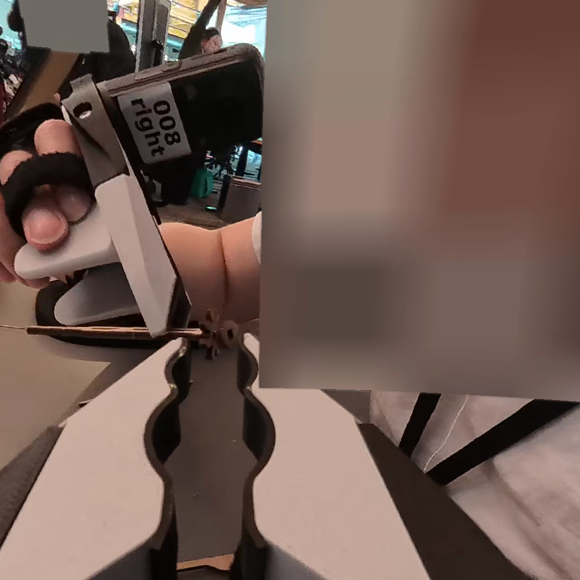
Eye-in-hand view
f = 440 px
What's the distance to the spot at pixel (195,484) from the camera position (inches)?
The spot at pixel (195,484) sits about 10.4 inches away.

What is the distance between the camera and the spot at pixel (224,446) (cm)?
31.0 centimetres.

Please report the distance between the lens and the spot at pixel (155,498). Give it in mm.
Close to 69 millimetres.

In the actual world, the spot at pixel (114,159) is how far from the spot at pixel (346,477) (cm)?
Straight line: 14.8 centimetres.

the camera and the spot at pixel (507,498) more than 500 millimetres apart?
No.

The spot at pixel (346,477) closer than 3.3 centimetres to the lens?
No.

